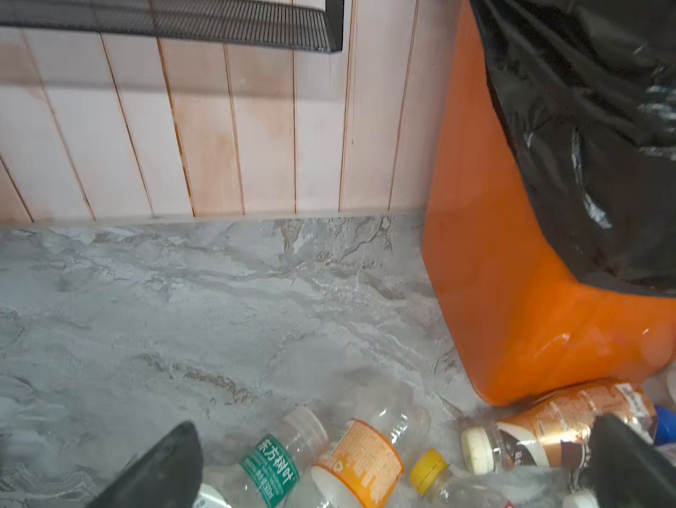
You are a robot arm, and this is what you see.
### Do I correct left or right to get aligned with the yellow cap at (432, 464)? Answer in JSON.
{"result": "right"}

### how far do I still have to push forward to be even with the bottle at (338, 501)
Report lengths in centimeters. Answer in JSON.
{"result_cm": 9.6}

### Which side would I find the bottle at (338, 501) on relative to my fingers, left or right? Answer in JSON.
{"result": "left"}

### Give the depth of the yellow cap at (432, 464) relative to the camera. Report lengths in centimeters. Answer in JSON.
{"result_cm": 30.0}

